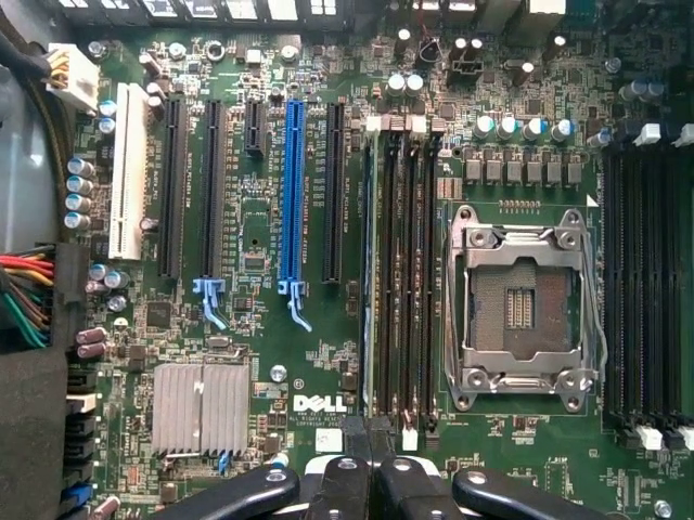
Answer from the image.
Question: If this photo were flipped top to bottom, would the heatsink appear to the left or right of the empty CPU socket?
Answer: Left.

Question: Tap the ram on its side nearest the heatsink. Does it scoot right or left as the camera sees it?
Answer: Right.

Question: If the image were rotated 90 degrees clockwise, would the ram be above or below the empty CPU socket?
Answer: Above.

